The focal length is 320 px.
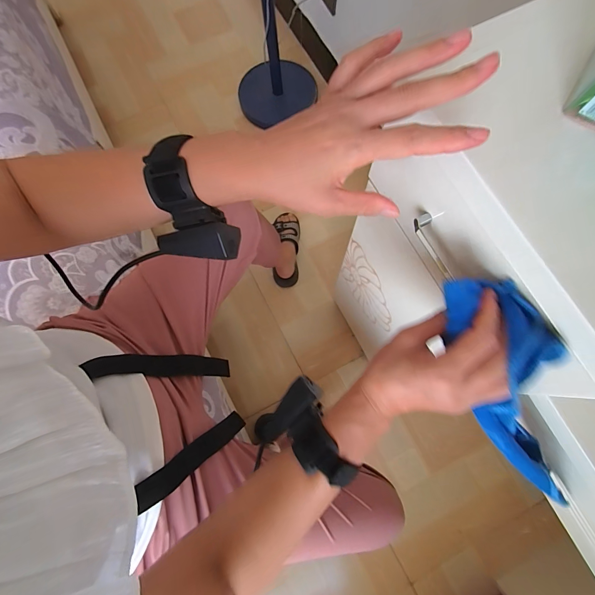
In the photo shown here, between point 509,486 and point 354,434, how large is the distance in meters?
0.876

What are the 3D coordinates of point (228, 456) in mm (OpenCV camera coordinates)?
(-100, 233, 470)

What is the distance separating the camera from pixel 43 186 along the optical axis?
0.869 feet

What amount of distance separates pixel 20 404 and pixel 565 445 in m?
0.464

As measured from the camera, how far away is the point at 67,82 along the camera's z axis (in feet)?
3.492

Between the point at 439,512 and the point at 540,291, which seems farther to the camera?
the point at 439,512

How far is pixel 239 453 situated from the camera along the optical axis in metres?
0.483

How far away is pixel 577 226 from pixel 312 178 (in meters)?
0.403

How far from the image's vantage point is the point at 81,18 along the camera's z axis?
4.789 ft

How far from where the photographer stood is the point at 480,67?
0.632ft

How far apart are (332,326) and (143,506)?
0.750m

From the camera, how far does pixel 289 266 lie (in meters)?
0.957

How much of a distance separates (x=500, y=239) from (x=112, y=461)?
12.78 inches

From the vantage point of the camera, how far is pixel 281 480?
0.285 meters

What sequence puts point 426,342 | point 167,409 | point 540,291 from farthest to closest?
point 167,409 > point 426,342 > point 540,291

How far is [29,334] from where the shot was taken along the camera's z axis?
8.74 inches

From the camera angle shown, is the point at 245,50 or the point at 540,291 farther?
the point at 245,50

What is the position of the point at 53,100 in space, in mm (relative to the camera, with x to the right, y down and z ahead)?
(-526, -426, 727)

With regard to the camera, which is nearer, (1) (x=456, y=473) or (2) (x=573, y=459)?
(2) (x=573, y=459)

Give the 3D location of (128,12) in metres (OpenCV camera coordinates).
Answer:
(-0.740, -1.253, 1.474)

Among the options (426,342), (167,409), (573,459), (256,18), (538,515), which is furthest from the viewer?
(256,18)

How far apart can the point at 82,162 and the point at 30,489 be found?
0.234 m

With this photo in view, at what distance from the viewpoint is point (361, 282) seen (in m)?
0.641
